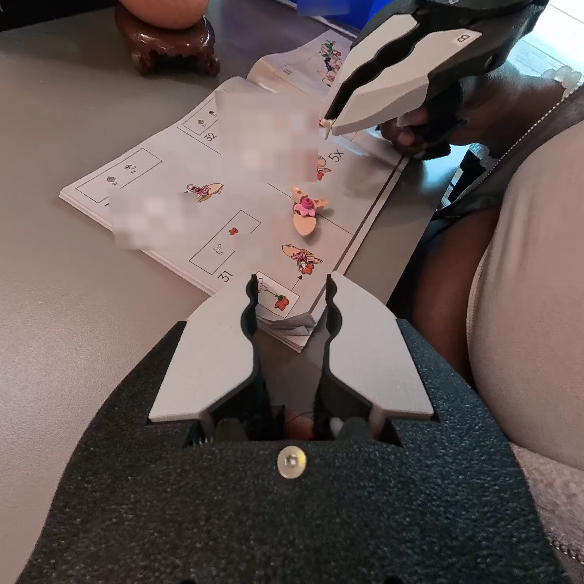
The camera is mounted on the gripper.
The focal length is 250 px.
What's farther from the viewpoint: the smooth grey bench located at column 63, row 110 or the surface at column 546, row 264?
My answer is the smooth grey bench located at column 63, row 110.
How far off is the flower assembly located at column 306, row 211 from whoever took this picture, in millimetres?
I'd estimate 175 millimetres.
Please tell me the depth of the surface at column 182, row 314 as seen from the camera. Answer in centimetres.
13.9 centimetres from the camera.
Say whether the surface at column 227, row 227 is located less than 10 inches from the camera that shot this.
yes
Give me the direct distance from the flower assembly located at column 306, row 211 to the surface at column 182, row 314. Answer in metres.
Somewhere around 0.107 metres.
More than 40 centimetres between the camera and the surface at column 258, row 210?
no
